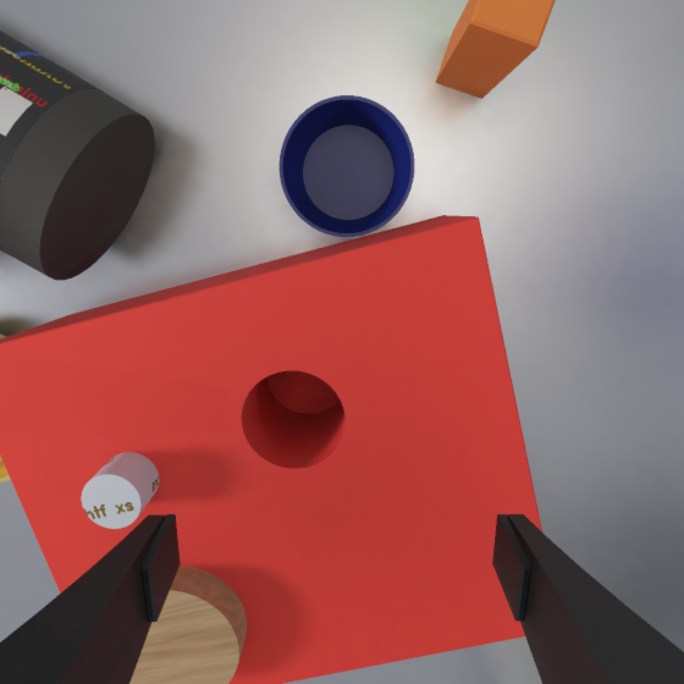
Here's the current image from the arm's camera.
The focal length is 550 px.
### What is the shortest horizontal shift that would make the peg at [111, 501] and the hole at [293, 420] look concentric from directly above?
56 millimetres

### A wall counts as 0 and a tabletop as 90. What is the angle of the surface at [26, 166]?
82 deg

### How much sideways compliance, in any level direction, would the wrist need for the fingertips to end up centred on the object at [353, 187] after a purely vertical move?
79 millimetres

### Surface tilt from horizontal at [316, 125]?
78 deg

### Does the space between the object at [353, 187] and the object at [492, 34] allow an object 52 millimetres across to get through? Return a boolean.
false

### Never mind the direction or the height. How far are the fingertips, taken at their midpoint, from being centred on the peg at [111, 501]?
70 millimetres

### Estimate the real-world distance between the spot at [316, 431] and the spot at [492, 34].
135 millimetres

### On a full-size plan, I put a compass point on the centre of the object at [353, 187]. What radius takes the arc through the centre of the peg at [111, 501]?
118 millimetres

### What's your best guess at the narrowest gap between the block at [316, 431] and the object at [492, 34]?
45 millimetres

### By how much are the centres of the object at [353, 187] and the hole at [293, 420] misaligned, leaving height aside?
78 millimetres

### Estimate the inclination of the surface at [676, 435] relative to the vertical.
90 deg

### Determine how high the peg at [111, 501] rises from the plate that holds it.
15 millimetres

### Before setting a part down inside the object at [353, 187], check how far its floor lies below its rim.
26 millimetres

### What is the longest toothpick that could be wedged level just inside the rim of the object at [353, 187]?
43 millimetres

